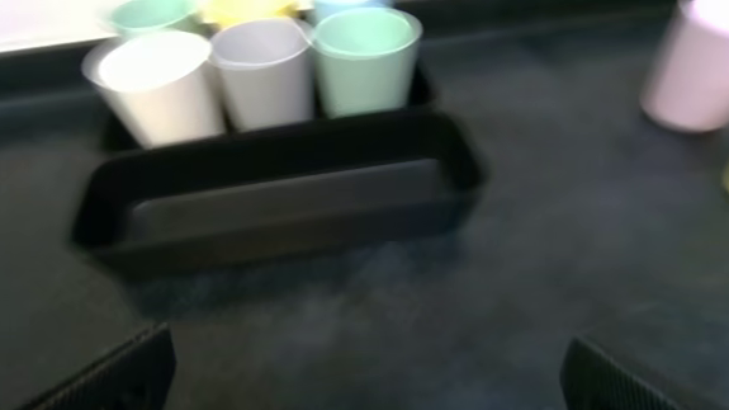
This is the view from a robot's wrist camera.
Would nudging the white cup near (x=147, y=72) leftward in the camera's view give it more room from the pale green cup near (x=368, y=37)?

yes

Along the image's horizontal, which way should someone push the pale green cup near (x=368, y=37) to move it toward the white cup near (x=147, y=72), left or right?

left

